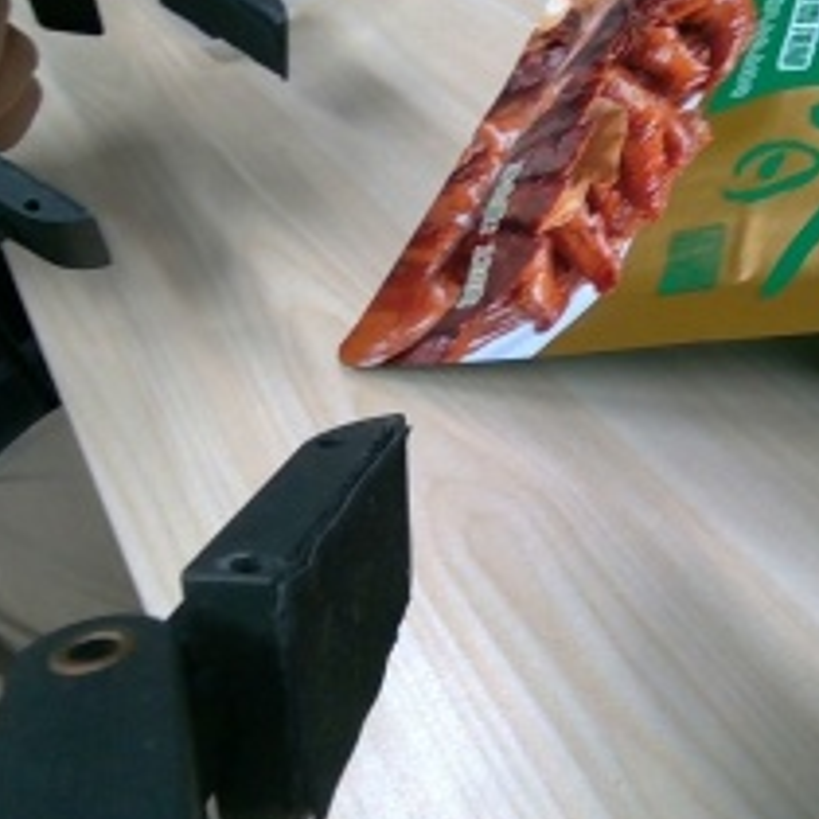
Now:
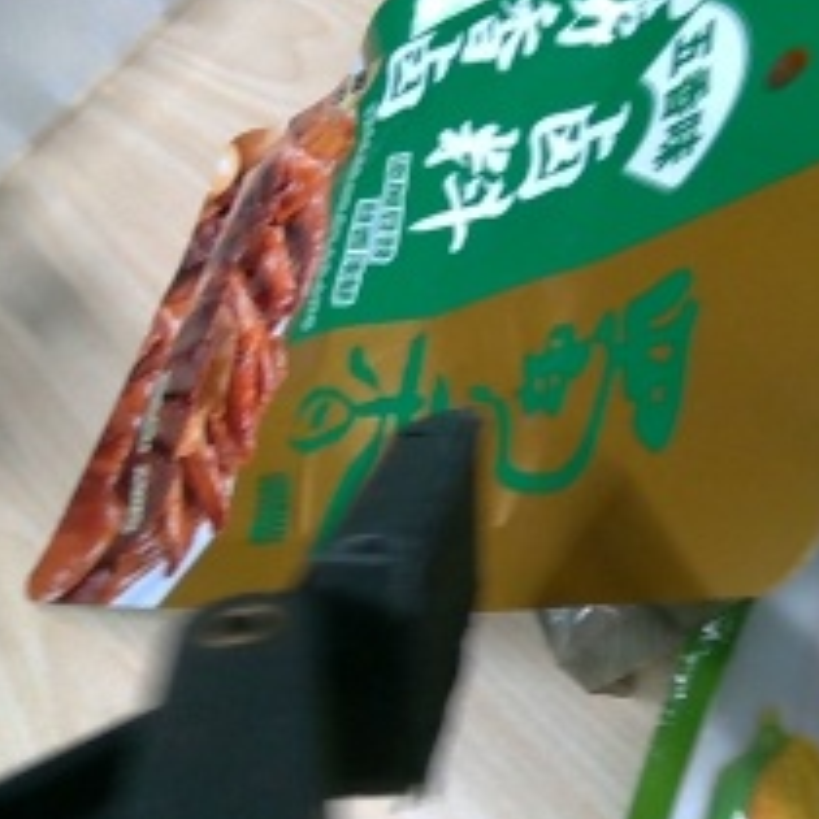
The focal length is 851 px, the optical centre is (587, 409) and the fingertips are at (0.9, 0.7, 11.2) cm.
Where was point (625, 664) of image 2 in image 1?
out of view
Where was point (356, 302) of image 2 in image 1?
[812, 66]
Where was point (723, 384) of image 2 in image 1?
out of view
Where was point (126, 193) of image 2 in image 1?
[440, 27]
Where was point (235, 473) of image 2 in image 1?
[635, 235]
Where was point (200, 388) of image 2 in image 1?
[577, 164]
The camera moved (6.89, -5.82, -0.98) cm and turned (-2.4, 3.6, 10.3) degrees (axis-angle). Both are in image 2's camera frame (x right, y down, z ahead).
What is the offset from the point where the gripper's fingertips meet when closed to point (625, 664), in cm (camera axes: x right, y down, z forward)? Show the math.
Match in image 1: out of view, so can't triangulate
Depth ≈ 14.6 cm
Right of the camera = (x − centre x) × depth / focal length = (625 − 587) × 14.6 / 851 = 0.7 cm
Down from the camera = (y − centre y) × depth / focal length = (664 − 409) × 14.6 / 851 = 4.4 cm
Offset = (right, down, depth) − fingertips = (0.7, 4.4, 14.6) − (0.9, 0.7, 11.2) = (-0.2, 3.7, 3.4) cm
Between the fingers? no
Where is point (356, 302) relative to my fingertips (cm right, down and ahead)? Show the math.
Match in image 1: (812, 66)
Lens distortion: small
Without the rotation = (812, 66) rotated by (2.4, -3.6, -10.3) degrees = (691, -2)
Parallax in x = 691 − 356 = 335 px
Pixels from centre = 691 − 587 = 104 px
Depth = (focal length × move right − pixels from centre × move ahead) / parallax = (851 × 6.89 − 104 × (-0.98)) / 335 = (5863.39 − (-101.92)) / 335 = 5965.31 / 335 = 17.8 cm
Right of the camera = (x − centre x) × depth / focal length = (356 − 587) × 17.8 / 851 = -4.8 cm
Down from the camera = (y − centre y) × depth / focal length = (302 − 409) × 17.8 / 851 = -2.2 cm
Offset = (right, down, depth) − fingertips = (-4.8, -2.2, 17.8) − (0.9, 0.7, 11.2) = (-5.7, -2.9, 6.6) cm
Between the fingers? no
